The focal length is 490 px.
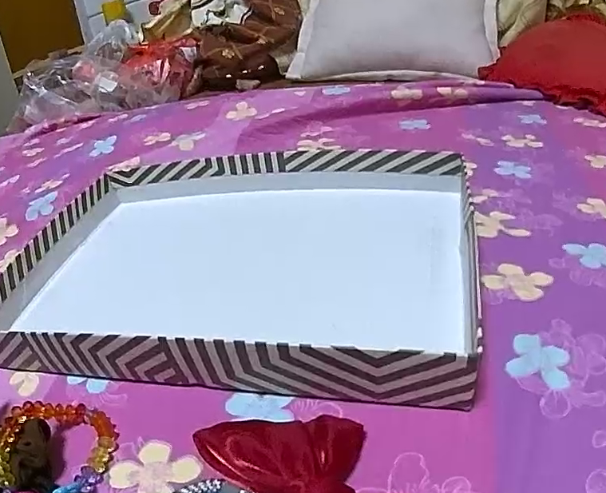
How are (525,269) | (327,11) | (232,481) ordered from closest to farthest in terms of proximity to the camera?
(232,481)
(525,269)
(327,11)

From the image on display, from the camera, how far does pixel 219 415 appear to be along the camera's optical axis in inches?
8.90

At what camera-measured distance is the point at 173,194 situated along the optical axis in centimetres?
44.9

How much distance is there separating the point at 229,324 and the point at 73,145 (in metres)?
0.618

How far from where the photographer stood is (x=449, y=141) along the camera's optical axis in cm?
49.4

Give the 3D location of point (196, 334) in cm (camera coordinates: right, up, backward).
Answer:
(-6.3, -5.0, -28.0)

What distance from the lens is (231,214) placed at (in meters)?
0.401

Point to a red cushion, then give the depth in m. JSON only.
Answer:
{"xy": [597, 68], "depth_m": 0.610}

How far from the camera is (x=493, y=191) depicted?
0.390 metres

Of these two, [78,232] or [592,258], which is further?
[78,232]

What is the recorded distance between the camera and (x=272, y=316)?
11.18 inches

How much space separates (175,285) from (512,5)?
0.961 metres

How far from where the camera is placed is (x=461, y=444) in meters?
0.192

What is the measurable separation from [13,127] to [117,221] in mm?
849

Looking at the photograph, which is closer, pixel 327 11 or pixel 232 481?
pixel 232 481

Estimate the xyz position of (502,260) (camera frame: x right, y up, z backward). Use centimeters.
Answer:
(13.0, -0.4, -30.4)

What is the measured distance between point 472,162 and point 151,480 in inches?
15.14

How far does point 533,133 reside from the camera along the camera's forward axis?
20.03 inches
